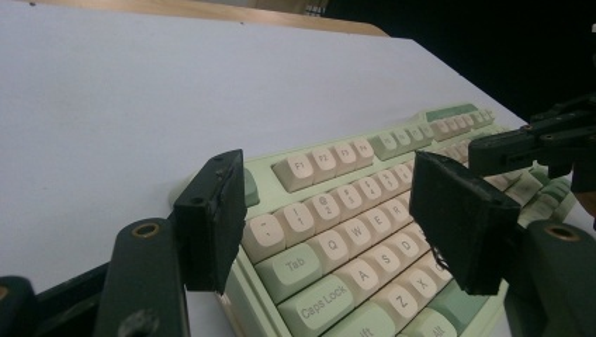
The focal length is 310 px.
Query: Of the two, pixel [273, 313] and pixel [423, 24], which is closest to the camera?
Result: Closer: pixel [273, 313]
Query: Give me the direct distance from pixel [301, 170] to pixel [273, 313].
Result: I get 7.4 centimetres.
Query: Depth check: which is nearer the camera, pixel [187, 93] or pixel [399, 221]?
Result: Pixel [399, 221], it seems.
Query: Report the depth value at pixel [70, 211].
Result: 14.5 centimetres or so.
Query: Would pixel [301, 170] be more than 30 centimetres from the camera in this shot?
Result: no
